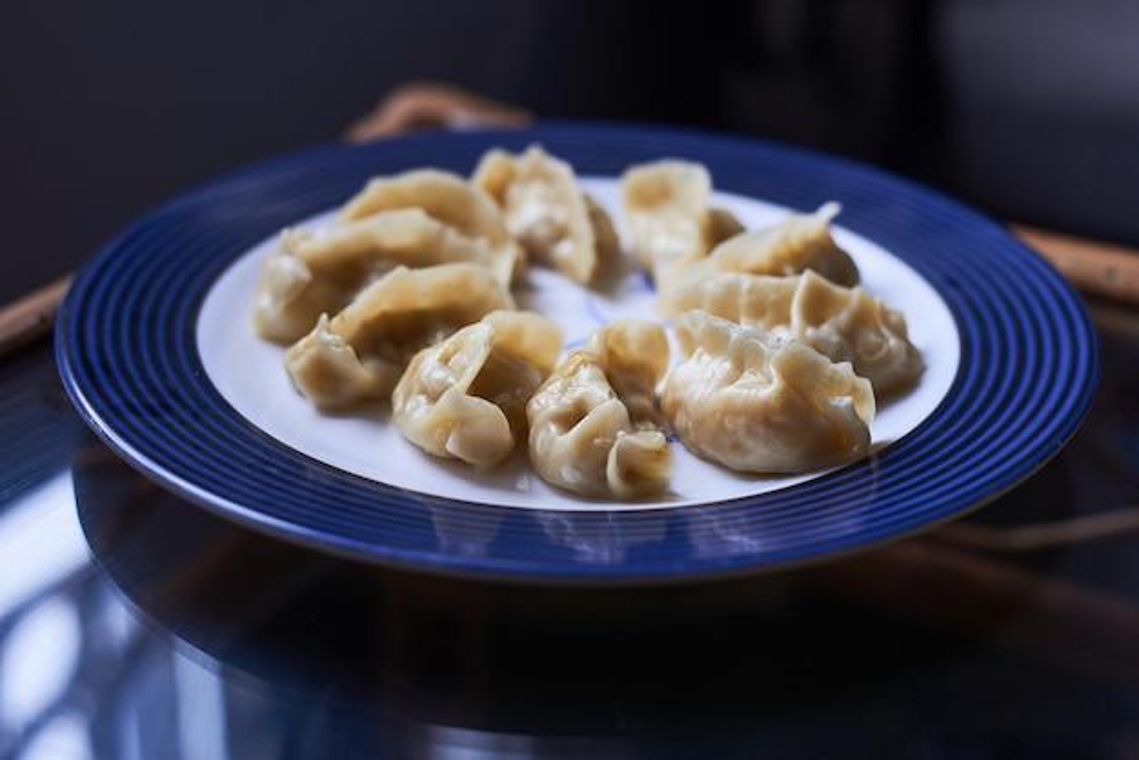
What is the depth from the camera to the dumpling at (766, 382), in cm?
37.6
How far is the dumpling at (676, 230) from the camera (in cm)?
49.3
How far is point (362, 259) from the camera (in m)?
0.451
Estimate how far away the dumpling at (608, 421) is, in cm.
37.8
